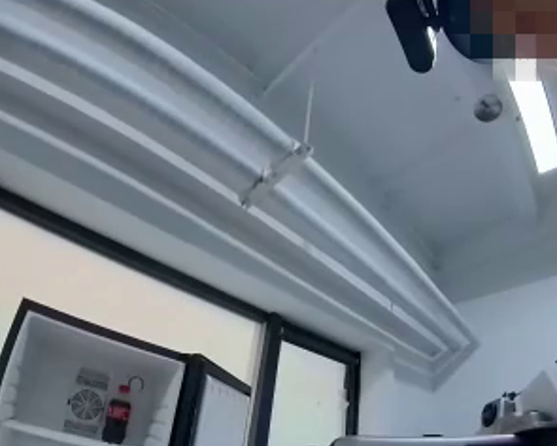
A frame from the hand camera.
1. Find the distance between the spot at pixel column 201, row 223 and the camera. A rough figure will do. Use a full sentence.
The spot at pixel column 201, row 223 has a depth from the camera of 53 in.
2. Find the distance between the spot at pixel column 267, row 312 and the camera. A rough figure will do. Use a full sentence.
The spot at pixel column 267, row 312 has a depth from the camera of 67 in.
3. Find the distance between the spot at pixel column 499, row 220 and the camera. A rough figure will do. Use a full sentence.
The spot at pixel column 499, row 220 has a depth from the camera of 103 in.
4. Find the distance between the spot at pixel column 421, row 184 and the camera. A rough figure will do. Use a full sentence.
The spot at pixel column 421, row 184 has a depth from the camera of 100 in.
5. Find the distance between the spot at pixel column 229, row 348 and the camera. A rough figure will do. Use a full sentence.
The spot at pixel column 229, row 348 has a depth from the camera of 58 in.
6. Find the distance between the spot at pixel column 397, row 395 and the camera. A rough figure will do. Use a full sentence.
The spot at pixel column 397, row 395 has a depth from the camera of 70 in.
